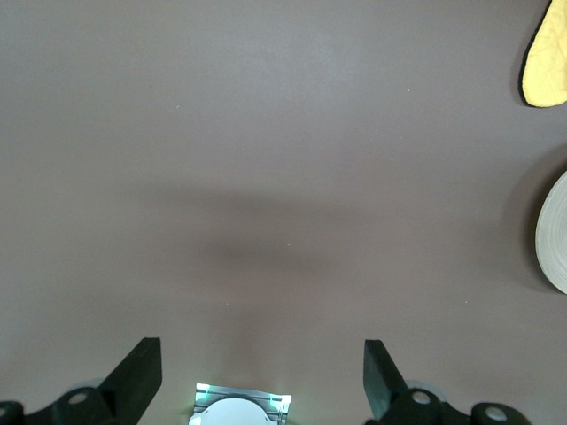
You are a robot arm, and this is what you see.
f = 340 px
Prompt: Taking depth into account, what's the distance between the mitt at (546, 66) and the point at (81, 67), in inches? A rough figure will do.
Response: 29 in.

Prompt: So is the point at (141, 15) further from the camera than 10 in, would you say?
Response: Yes.

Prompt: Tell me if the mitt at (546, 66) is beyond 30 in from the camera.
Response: No.

